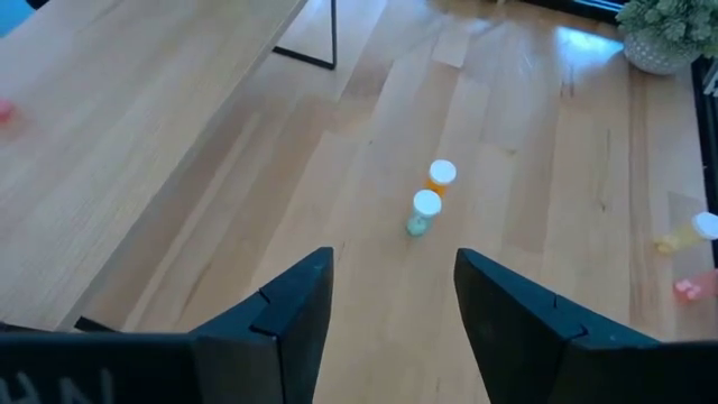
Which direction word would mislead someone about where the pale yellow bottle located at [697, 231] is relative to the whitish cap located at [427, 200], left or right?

left

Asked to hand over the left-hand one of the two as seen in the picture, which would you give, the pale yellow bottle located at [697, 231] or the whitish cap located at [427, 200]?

the whitish cap

